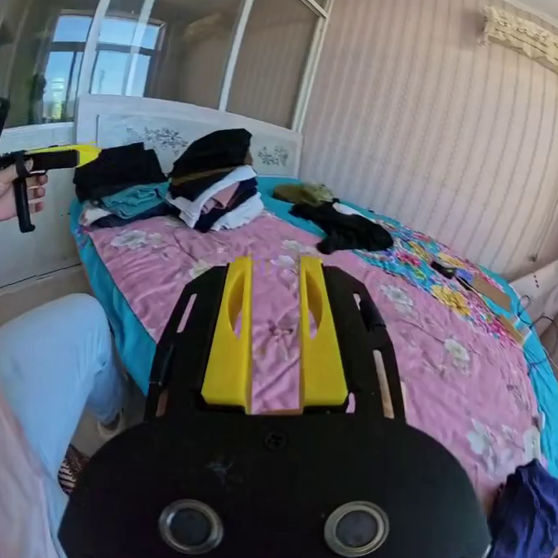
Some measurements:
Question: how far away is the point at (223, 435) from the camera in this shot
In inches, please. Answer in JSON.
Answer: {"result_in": 1.9}

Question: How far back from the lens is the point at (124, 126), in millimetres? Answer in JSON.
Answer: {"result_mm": 793}

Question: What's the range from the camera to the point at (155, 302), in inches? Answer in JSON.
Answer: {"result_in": 17.3}

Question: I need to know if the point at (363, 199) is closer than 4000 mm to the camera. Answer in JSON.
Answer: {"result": true}

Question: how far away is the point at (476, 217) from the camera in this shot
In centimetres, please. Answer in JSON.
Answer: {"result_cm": 122.5}

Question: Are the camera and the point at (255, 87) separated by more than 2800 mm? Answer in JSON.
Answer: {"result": false}

